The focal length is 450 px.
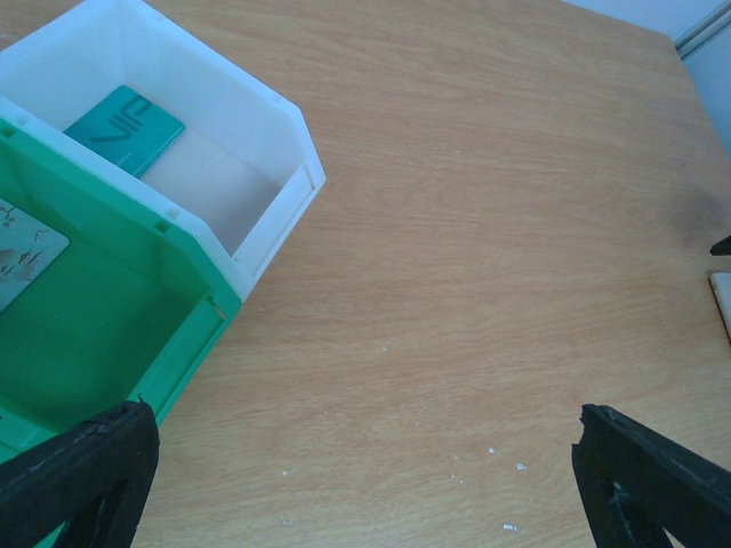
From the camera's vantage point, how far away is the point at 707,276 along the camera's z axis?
1.806ft

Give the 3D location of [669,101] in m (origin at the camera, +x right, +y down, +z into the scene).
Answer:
(0.476, -0.263, 0.685)

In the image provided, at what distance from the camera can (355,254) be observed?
1.212ft

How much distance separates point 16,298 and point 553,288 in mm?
434

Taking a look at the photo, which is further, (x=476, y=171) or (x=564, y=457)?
(x=476, y=171)

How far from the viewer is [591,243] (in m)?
0.488

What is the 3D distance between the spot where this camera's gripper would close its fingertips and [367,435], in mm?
239

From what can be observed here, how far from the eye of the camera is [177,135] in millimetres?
341

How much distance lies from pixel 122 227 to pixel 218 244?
0.053 m

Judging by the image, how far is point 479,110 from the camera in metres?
0.498

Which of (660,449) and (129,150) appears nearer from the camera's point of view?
(660,449)

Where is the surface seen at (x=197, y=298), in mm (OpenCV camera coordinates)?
(-106, 18, 287)

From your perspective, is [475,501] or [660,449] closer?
[660,449]

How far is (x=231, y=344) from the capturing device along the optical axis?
30.6 centimetres

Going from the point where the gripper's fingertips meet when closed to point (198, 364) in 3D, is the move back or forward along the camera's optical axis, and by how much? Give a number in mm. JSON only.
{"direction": "forward", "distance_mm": 170}

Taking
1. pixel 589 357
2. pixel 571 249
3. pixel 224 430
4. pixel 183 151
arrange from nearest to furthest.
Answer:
pixel 224 430 → pixel 183 151 → pixel 589 357 → pixel 571 249

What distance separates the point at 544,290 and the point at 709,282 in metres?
0.277

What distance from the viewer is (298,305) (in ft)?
1.097

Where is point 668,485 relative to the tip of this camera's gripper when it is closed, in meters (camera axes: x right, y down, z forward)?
(0.044, -0.002, -0.030)

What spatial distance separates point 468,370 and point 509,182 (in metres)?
0.216

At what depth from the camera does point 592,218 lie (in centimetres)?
50.5

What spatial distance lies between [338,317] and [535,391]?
0.617 feet

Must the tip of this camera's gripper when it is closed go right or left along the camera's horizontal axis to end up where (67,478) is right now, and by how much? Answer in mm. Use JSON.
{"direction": "left", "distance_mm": 46}

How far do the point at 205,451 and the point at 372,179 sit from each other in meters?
0.257

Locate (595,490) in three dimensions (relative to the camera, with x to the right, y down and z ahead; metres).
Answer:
(0.045, 0.042, 0.085)

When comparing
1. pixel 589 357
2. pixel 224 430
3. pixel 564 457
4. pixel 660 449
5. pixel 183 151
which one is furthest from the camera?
pixel 589 357

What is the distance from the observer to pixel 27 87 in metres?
0.257
